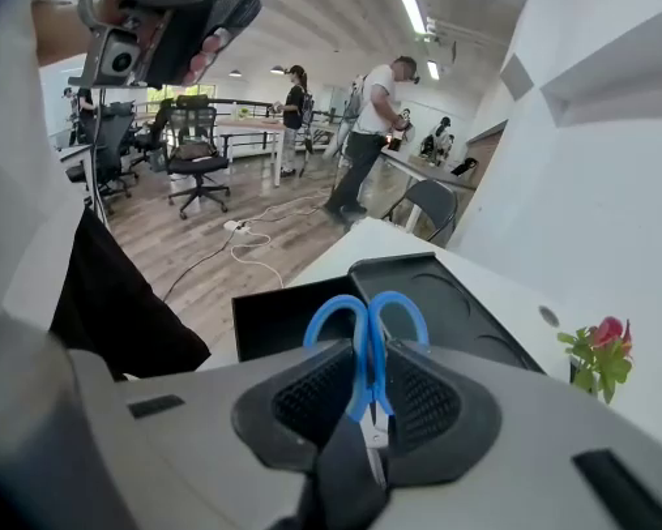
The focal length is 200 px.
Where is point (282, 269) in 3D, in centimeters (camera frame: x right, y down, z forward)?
(-34.9, 3.5, 143.9)

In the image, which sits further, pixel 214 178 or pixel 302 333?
pixel 214 178

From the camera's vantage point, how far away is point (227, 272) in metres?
1.332

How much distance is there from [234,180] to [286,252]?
1660 millimetres

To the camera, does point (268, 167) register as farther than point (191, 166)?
Yes

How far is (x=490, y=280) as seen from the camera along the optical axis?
37.3 cm

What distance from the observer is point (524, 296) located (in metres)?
0.337

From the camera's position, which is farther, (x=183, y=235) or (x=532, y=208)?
(x=183, y=235)

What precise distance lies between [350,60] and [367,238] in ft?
18.590

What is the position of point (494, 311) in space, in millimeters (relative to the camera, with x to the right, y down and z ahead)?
(306, 98, 298)

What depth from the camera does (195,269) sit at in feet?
4.235

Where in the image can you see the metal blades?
[375,447]

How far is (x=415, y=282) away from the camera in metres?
0.233

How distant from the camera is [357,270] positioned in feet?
0.770

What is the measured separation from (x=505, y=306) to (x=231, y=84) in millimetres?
5224

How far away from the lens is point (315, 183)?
2.838 metres

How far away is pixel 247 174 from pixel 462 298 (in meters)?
3.180

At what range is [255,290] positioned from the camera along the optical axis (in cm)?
126.2
